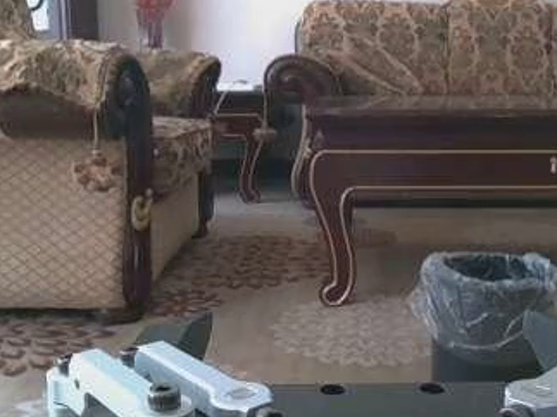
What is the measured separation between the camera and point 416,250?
2263 millimetres

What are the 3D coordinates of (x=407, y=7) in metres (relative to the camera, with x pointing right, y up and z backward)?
(0.662, 1.026, -3.379)

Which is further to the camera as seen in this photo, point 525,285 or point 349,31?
point 349,31

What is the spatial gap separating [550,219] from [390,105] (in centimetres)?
117.3

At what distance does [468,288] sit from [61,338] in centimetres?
96.3

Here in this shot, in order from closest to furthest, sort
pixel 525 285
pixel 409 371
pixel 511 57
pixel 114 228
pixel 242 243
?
pixel 525 285 → pixel 409 371 → pixel 114 228 → pixel 242 243 → pixel 511 57

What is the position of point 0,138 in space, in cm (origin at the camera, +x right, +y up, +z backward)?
(-59.9, 15.3, -151.6)

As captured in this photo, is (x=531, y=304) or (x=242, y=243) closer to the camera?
(x=531, y=304)

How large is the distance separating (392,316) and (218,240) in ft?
3.007

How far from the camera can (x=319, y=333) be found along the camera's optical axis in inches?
63.27

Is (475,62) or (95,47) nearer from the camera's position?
(95,47)

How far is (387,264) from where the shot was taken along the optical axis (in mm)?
2122

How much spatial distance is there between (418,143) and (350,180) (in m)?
0.190

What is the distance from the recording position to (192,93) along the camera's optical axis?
7.429 feet

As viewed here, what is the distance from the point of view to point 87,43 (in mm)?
1430

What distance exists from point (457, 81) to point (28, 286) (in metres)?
2.402

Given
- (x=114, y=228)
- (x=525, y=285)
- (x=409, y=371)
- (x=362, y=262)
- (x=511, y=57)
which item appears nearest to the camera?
(x=525, y=285)

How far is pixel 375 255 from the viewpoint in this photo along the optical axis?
87.97 inches

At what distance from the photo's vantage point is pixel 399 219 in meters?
2.732

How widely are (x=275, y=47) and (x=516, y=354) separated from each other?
288.0 cm

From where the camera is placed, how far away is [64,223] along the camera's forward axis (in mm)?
1608

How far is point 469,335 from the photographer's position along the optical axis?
111.6 cm

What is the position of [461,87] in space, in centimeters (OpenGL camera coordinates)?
(91.5, 60.7, -331.1)
